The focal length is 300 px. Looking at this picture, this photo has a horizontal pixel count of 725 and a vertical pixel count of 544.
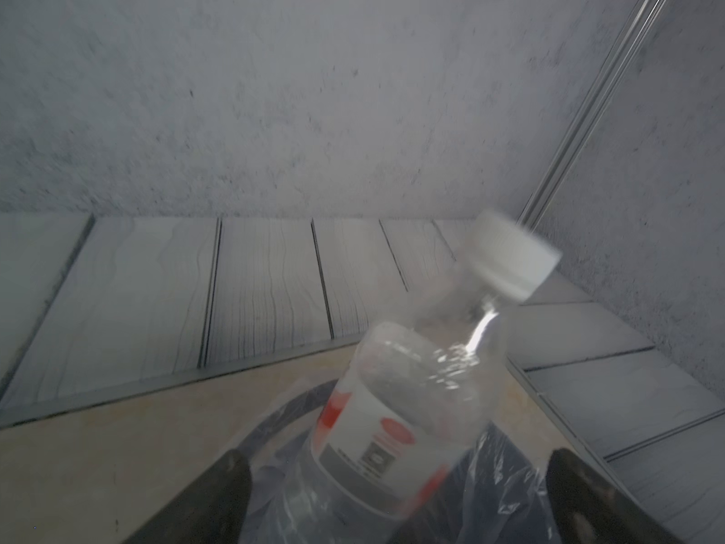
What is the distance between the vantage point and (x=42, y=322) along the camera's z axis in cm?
39.2

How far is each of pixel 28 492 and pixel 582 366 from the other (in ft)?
2.357

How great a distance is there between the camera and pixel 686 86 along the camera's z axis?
1.721 ft

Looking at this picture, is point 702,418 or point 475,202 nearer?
point 702,418

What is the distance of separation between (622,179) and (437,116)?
0.427 m

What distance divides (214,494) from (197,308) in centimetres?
41.3

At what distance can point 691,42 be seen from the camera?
518 millimetres

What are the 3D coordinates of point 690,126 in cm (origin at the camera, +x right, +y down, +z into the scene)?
(60.5, -25.2, 52.2)

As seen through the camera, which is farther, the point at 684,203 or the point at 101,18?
the point at 684,203

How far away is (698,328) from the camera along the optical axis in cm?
52.1

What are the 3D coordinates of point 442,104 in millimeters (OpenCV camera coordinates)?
(155, -299, 581)

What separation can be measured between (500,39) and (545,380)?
1.869 feet

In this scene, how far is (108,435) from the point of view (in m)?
0.321

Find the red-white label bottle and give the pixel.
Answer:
[413, 415]

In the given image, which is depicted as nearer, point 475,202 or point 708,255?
point 708,255

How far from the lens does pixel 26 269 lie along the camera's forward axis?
15.98 inches

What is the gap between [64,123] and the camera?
1.321 feet

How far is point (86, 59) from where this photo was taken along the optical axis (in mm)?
372
